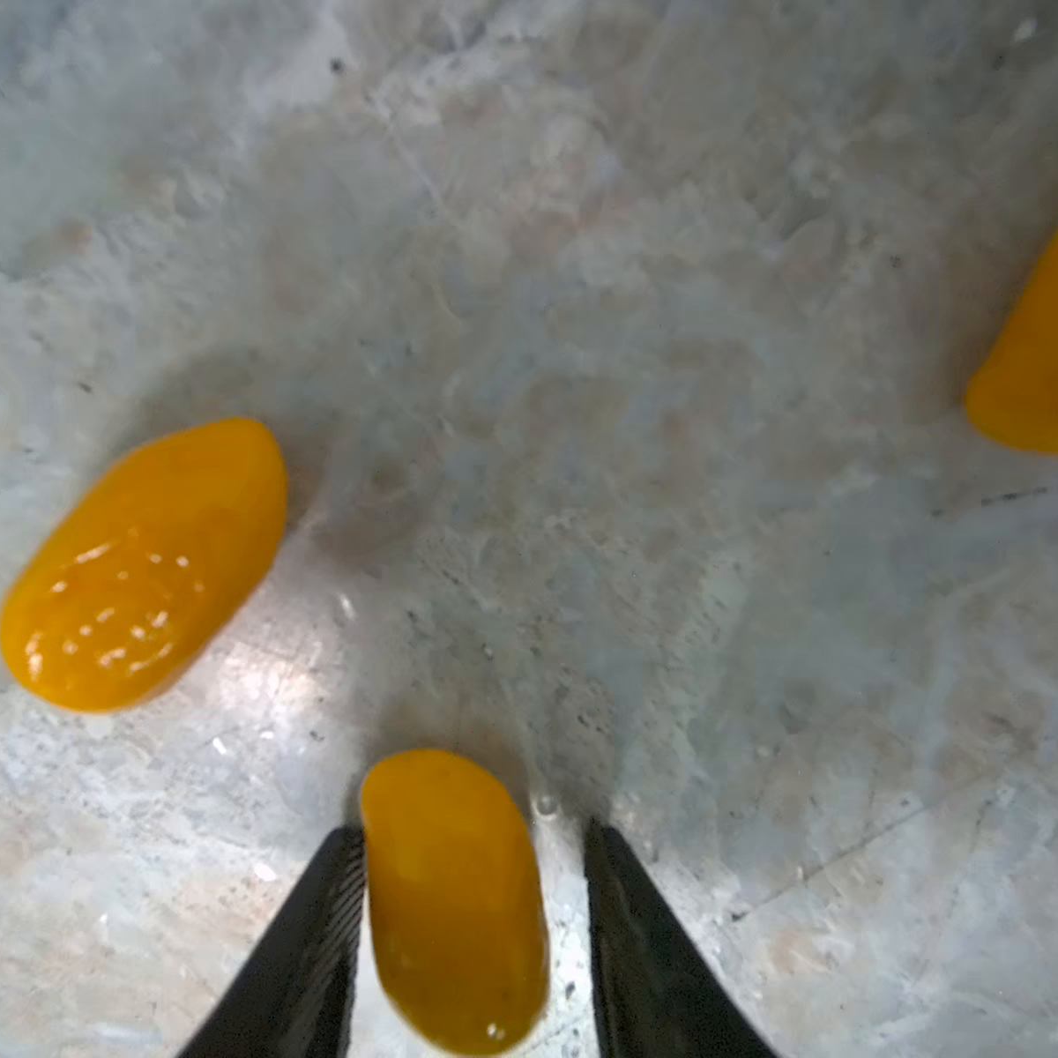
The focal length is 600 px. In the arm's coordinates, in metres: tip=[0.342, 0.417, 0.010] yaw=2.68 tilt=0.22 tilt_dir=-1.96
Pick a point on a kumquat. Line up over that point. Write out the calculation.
Kumquat: pixel (454, 901)
Spot straight below the gripper: (462, 862)
Gap right in the picture: about 0.000 m
Gap up in the picture: about 0.009 m (measured in the arm's xy plane; from this camera angle, the point appears below the landing spot)
Picture right, in the arm's axes = (cos(yaw), sin(yaw)) = (cos(2.68), sin(2.68)) = (-0.895, 0.445)
Picture up, in the arm's axes = (-sin(yaw), cos(yaw)) = (-0.445, -0.895)
Move = gap right * picture right + gap up * picture up = 0.000 * (-0.895, 0.445) + 0.009 * (-0.445, -0.895) = (-0.004, -0.008) m
New position = tip + move = (0.342, 0.417) + (-0.004, -0.008) = (0.338, 0.409) m
Length of the move = sqrt((-0.004)^2 + (-0.008)^2) = 0.009 m
Already lined up (within 0.02 m)? 0.009 < 0.02, so yes
